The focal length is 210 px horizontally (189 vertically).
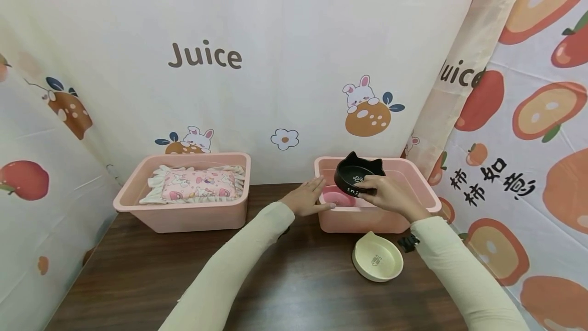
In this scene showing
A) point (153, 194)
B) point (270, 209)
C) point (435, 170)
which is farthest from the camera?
point (435, 170)

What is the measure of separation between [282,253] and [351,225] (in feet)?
0.705

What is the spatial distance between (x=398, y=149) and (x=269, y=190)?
0.480m

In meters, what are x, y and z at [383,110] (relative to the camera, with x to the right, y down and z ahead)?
(0.259, -0.178, 0.617)

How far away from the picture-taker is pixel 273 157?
697 mm

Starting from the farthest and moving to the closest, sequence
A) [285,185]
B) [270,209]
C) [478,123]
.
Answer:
[285,185], [478,123], [270,209]

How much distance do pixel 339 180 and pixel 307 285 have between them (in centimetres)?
30.7

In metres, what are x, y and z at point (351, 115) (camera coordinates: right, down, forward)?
(0.169, -0.162, 0.623)

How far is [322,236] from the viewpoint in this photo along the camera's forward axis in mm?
655

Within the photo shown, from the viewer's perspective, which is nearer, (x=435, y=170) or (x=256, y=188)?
(x=435, y=170)

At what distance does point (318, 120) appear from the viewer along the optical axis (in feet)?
2.022

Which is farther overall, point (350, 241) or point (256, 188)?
point (256, 188)

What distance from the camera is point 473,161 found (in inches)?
19.78

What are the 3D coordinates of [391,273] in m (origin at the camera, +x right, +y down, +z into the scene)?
(0.261, 0.318, 0.571)

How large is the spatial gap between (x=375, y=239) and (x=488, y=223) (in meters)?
0.261

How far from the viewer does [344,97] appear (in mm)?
578

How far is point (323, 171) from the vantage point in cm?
68.2

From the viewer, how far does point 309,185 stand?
0.580 m

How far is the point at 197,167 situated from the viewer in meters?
0.702

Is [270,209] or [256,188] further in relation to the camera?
[256,188]

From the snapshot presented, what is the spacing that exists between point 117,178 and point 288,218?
66.9 centimetres

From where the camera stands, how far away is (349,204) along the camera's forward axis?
0.735 meters

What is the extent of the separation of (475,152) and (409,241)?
0.962 ft
